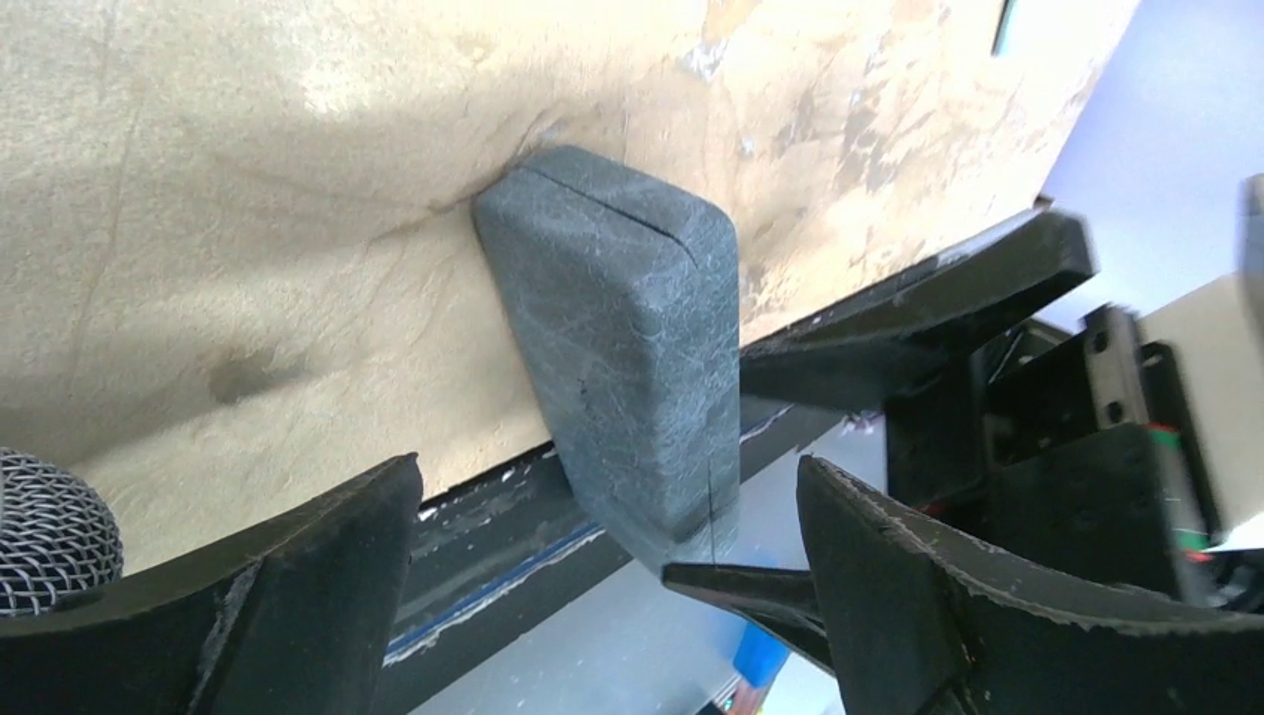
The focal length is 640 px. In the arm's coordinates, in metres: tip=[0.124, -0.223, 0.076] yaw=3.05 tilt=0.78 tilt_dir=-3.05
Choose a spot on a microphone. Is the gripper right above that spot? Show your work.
Microphone: pixel (58, 529)
Spot straight below the gripper: (442, 330)
Error right in the image ≈ -0.089 m
Error up in the image ≈ 0.024 m (measured parallel to the ground, though from here the point appears below the landing spot)
Image right, in the arm's axes = (cos(yaw), sin(yaw)) = (cos(3.05), sin(3.05)) = (-0.996, 0.091)
Image up, in the arm's axes = (-sin(yaw), cos(yaw)) = (-0.091, -0.996)
Move = error right × image right + error up × image up = -0.089 × (-0.996, 0.091) + 0.024 × (-0.091, -0.996) = (0.086, -0.032) m
Target = tip + move = (0.124, -0.223) + (0.086, -0.032) = (0.210, -0.255) m
Distance to move = √(0.086² + (-0.032)²) = 0.092 m
Lined up (within 0.02 m)? 0.092 ≥ 0.02, so no
